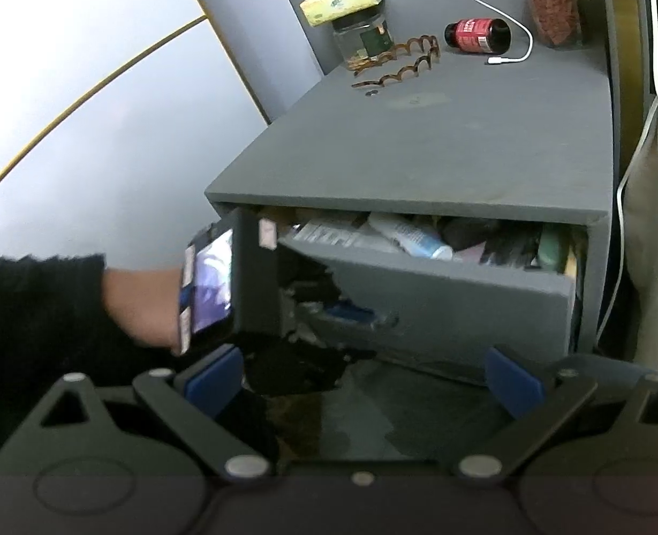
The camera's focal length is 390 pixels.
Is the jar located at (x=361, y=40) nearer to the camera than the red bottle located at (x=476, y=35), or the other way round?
red bottle
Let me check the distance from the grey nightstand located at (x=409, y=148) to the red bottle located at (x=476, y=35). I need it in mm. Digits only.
238
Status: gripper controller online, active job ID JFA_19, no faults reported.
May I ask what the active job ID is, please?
JFA_19
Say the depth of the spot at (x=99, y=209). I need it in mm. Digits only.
517
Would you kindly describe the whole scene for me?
A grey cabinet with a partly open, cluttered drawer stands beside a glossy white surface with gold-coloured trim. A few items, including a jar, a dark bottle with a red label and wavy brown pieces, rest on top. A person's arm in a dark sleeve reaches in from the left beside a device with a lit screen, and the gripper's jaws are visible at the bottom.
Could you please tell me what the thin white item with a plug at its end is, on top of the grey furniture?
A white cable
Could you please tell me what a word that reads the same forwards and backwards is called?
It is called a palindrome.
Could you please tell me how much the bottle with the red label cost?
I'm sorry, but I can't tell its price from the photo.
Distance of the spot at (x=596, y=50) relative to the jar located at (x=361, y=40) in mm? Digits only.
368
